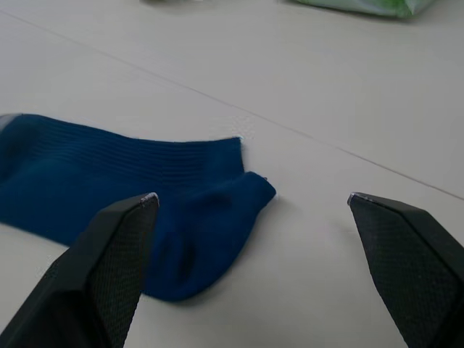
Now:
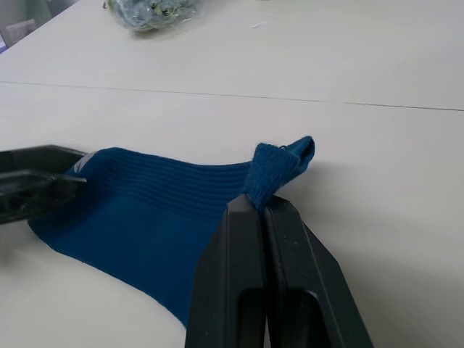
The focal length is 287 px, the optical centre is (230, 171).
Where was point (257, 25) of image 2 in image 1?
[265, 27]
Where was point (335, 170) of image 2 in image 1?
[302, 215]
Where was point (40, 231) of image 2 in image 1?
out of view
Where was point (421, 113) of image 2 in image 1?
[400, 176]
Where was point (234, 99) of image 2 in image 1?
[221, 104]
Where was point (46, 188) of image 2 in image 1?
out of view
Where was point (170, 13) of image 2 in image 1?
out of view
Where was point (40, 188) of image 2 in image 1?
out of view
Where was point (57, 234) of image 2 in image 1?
out of view
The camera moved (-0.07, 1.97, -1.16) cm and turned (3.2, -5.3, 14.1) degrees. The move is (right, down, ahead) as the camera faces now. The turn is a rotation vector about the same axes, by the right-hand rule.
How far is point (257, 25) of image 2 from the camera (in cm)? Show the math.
Same point in image 1: (265, 27)
Lens distortion: small
Corrected for the turn = (265, 27) rotated by (-3.2, 5.3, -14.1) degrees = (257, 38)
Parallax in y = 38 − 25 = 13 px
Pixels from centre = 38 − 171 = -133 px
Depth = (focal length × move down − pixels from centre × move ahead) / parallax = (287 × 1.97 − (-133) × (-1.16)) / 13 = (565.39 − 154.28) / 13 = 411.11 / 13 = 31.6 cm
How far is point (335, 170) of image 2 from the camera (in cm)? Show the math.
Same point in image 1: (302, 215)
Lens distortion: small
Corrected for the turn = (302, 215) rotated by (-3.2, 5.3, -14.1) degrees = (342, 210)
Parallax in y = 210 − 170 = 40 px
Pixels from centre = 210 − 171 = 39 px
Depth = (focal length × move down − pixels from centre × move ahead) / parallax = (287 × 1.97 − 39 × (-1.16)) / 40 = (565.39 − (-45.24)) / 40 = 610.63 / 40 = 15.3 cm
